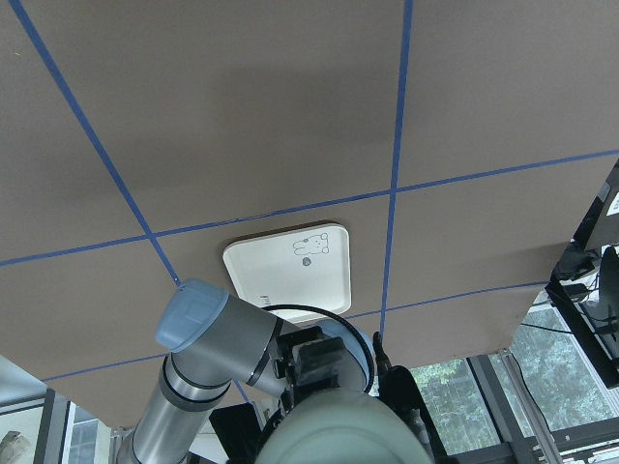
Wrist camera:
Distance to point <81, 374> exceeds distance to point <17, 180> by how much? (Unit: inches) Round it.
around 17 inches
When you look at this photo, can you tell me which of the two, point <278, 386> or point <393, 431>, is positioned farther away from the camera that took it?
point <278, 386>
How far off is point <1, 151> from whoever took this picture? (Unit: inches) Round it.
around 22 inches
